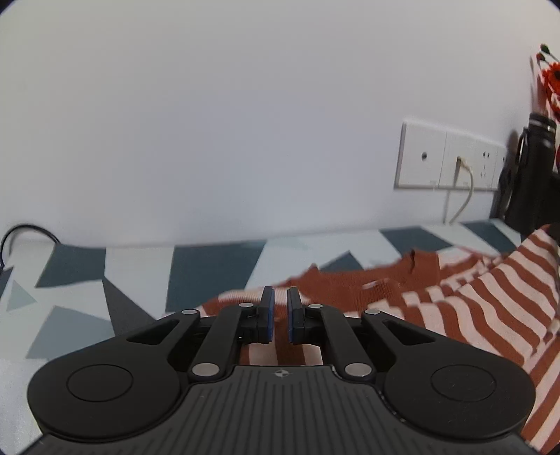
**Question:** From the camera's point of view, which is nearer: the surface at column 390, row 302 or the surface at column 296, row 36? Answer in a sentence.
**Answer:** That's the surface at column 390, row 302.

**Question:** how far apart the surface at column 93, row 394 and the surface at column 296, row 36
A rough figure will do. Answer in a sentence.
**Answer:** I get 325 millimeters.

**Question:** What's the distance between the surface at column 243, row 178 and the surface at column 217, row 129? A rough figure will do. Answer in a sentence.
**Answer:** That's roughly 65 millimeters.

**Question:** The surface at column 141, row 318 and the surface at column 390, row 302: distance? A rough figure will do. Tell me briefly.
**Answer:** 213 millimeters or so.

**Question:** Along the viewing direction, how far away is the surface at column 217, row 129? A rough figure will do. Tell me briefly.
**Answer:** 264 millimeters.

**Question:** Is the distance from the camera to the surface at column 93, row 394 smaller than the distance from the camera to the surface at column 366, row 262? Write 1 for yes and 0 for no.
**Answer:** 1

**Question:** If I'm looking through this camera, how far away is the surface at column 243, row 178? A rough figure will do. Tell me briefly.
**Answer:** Estimated at 296 millimeters.

